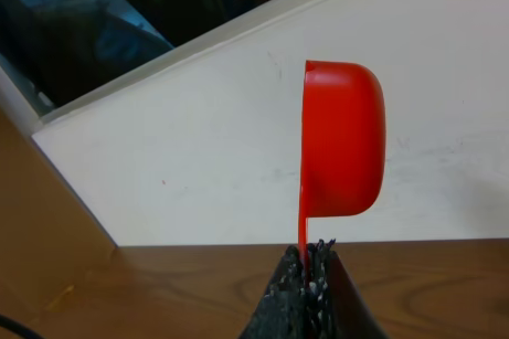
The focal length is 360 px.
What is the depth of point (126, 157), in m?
0.731
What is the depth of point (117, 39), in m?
0.786
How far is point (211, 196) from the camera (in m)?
0.677
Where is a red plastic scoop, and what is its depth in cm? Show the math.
Position in the image: (343, 103)
Edge pixels: (301, 162), (383, 165)
Size in the image = sqrt((383 - 301)^2 + (165 - 162)^2) = 82 px
Real size ≈ 2.4 cm
Depth = focal length * real size / size in the image = 360 * 2.4 / 82 = 10.5 cm
